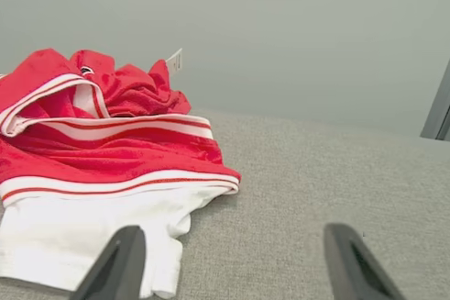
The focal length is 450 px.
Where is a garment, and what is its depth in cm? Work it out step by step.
Pixel: (72, 131)
Edge pixels: (3, 216), (208, 122)
Size in the image = √((208 − 3)² + (216 − 122)²) = 226 px
Real size ≈ 15.9 cm
Depth = focal length × real size ÷ size in the image = 450 × 15.9 ÷ 226 = 31.7 cm
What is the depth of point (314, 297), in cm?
24.2
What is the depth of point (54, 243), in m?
0.23
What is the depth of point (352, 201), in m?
0.32
